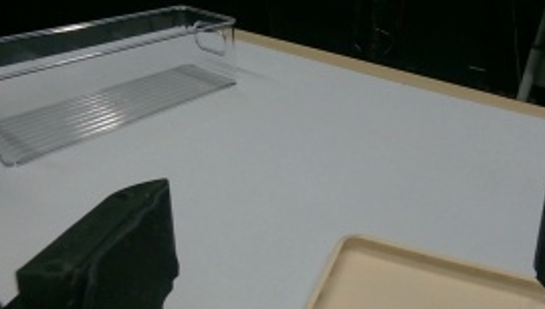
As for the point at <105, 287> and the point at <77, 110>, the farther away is the point at <77, 110>.
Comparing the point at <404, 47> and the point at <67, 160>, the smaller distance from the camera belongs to the point at <67, 160>.
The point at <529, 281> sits 0.23 m from the camera.
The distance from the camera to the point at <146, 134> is 0.42 m.
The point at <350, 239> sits 0.27 m from the camera.
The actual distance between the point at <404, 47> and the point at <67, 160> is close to 1.95 m.
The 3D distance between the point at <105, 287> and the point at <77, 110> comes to 0.37 m.
